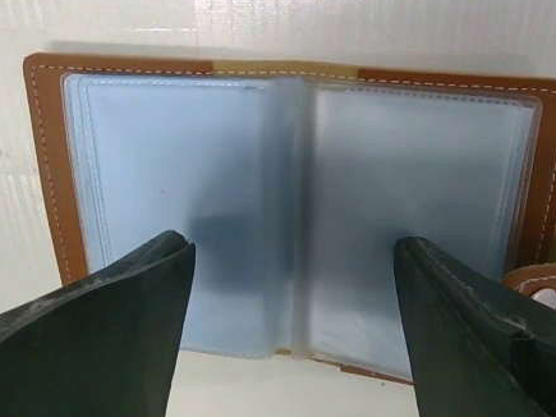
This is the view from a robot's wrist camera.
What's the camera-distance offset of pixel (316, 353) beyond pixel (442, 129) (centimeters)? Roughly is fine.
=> 4
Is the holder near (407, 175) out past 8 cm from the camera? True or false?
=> true
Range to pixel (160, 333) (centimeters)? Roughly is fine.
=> 12
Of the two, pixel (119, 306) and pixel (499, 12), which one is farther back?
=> pixel (499, 12)
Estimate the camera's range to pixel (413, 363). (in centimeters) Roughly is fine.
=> 13
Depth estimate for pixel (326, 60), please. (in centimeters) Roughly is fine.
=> 15
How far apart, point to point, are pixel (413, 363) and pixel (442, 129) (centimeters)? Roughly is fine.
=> 6
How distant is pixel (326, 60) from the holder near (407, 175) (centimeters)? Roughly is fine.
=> 4
